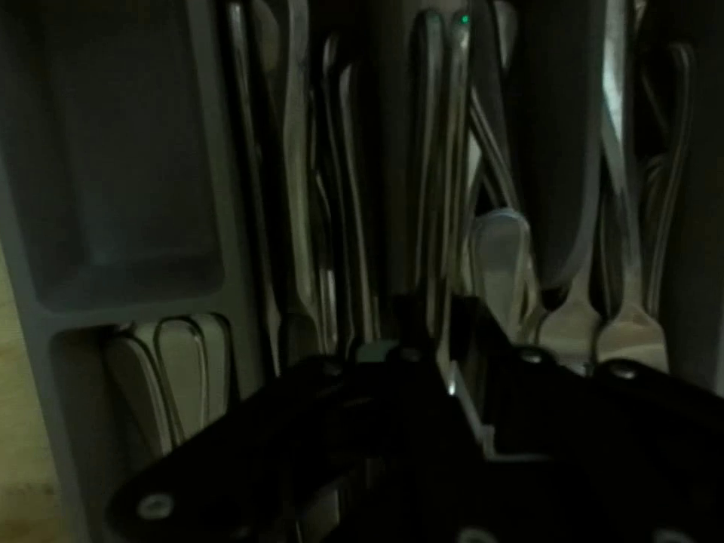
Work out how far pixel <102, 306> is from the camera's viewpoint. (in cm)
=> approximately 17.7 cm
The slim metal utensil seen at <458, 151> or pixel <137, 505>, farther from camera?
=> the slim metal utensil seen at <458, 151>
What's the distance from my viewpoint to pixel <708, 125>? (in cm)
=> approximately 21.3 cm
